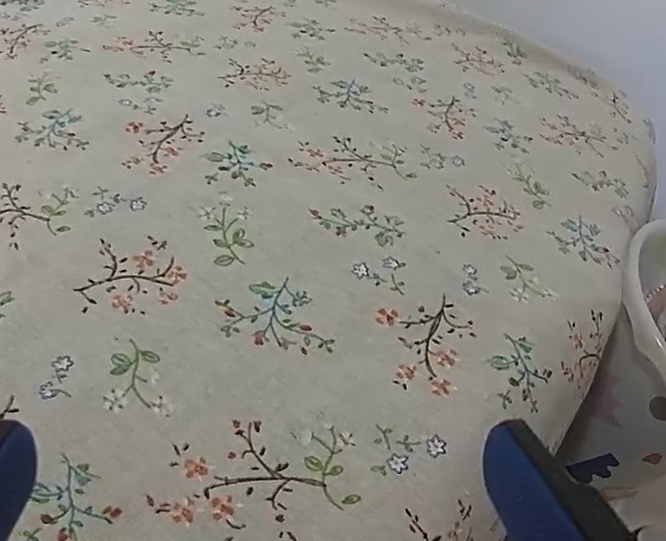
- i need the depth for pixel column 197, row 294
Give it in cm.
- That's 26.3 centimeters.
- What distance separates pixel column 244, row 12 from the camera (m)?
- Depth: 0.470 meters.
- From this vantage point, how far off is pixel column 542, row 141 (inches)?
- It's roughly 16.2 inches from the lens.
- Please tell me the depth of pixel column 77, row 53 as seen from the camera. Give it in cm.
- I'd estimate 37.9 centimeters.
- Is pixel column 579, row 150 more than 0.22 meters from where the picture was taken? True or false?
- true
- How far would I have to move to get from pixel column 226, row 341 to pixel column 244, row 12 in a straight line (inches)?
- It's about 13.8 inches.
